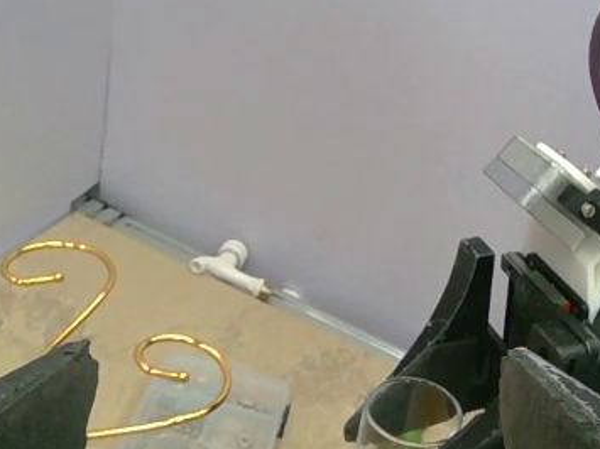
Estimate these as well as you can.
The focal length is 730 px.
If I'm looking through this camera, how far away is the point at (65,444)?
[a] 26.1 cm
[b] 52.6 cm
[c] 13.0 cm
c
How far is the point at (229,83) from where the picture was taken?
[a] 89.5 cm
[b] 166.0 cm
a
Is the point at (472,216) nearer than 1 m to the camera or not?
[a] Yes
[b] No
a
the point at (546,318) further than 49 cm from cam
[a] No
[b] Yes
a
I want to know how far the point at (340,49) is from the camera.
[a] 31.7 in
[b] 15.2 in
a
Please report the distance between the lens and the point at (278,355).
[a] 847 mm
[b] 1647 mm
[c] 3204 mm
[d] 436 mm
a
